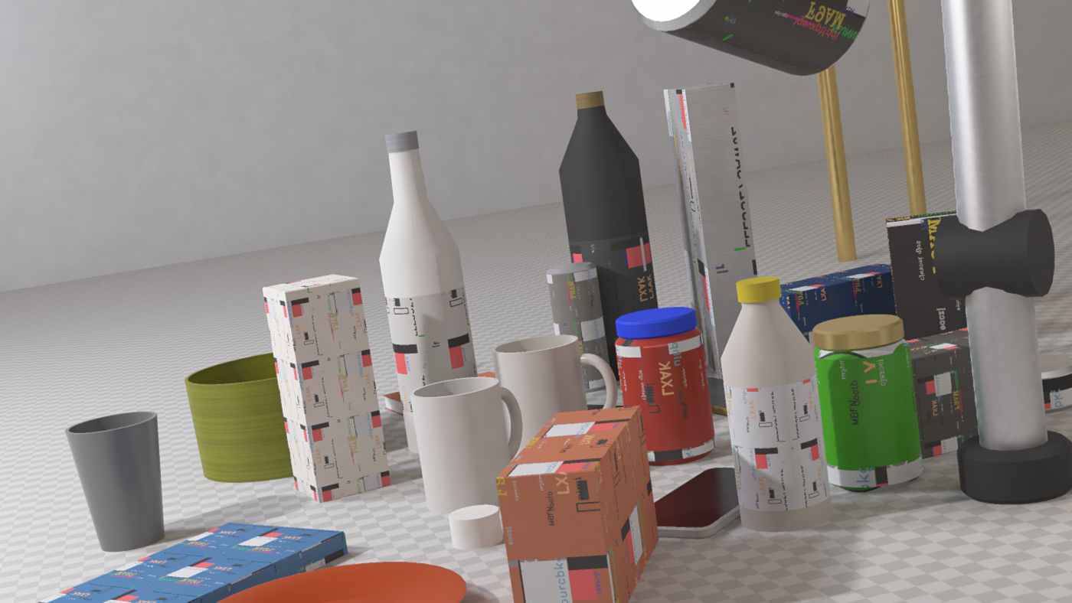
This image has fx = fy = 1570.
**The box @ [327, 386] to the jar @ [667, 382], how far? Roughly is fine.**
0.3 m

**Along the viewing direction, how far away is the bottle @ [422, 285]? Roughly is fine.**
1.5 m

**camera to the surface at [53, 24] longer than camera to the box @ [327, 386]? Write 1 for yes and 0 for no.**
1

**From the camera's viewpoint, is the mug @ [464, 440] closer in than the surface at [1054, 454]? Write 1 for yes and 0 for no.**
0

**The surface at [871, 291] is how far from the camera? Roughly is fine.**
1.5 m

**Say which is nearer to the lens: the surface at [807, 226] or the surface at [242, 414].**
the surface at [242, 414]

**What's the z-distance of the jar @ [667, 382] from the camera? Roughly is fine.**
1.3 m

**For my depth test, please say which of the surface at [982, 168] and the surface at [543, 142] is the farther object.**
the surface at [543, 142]

